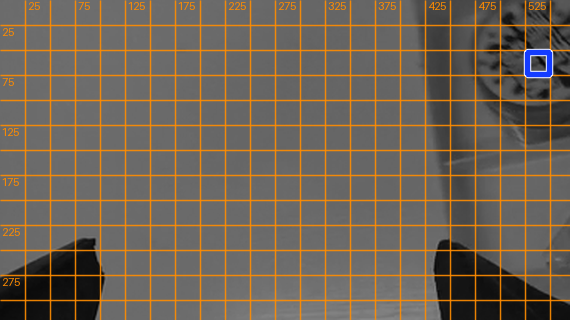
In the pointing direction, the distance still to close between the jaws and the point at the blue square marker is 6in.
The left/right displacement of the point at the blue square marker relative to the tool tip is 5in right.
